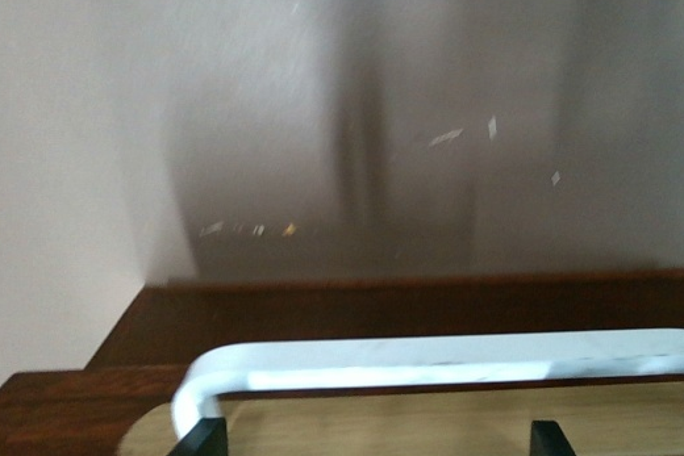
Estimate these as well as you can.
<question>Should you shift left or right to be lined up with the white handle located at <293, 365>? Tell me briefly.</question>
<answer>The white handle located at <293, 365> is positioned to the gripper's left.</answer>
